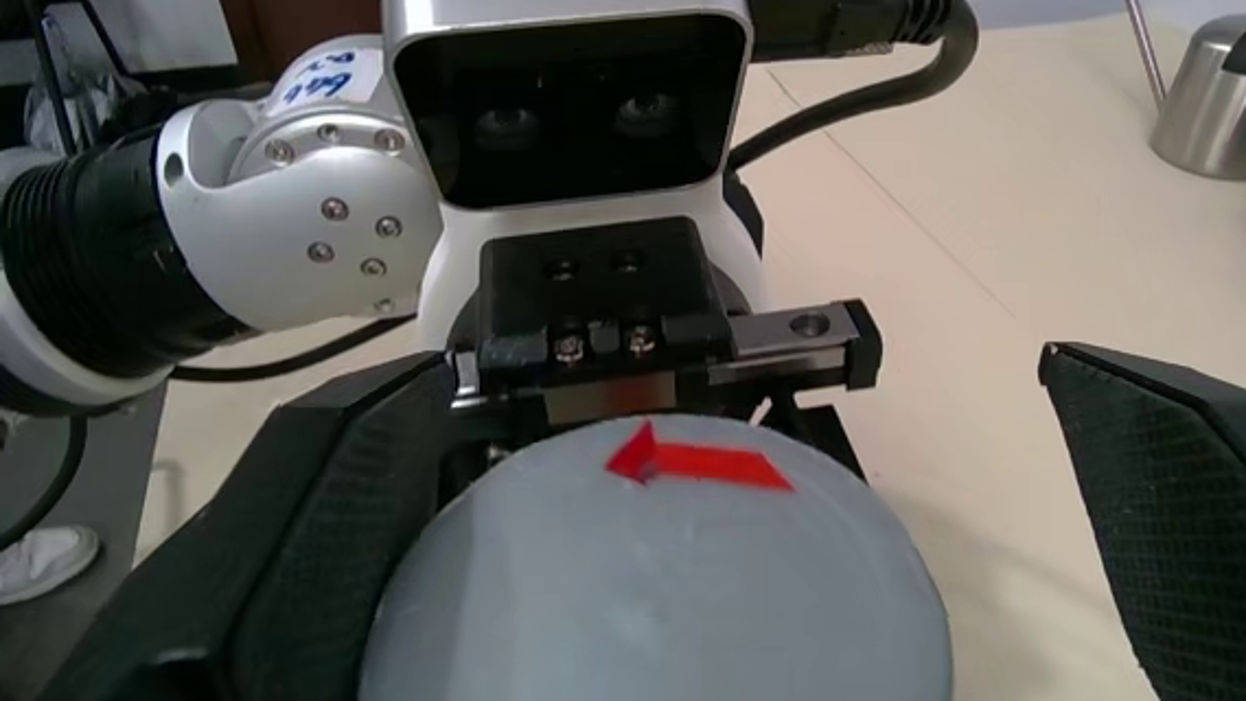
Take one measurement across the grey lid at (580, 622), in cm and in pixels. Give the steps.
Actual size ≈ 5.0 cm
Endpoints: (373, 622), (947, 622)
Apparent size = 947 - 373 = 574 px
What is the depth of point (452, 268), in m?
0.145
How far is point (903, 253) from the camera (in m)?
0.491
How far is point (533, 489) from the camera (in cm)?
8.3
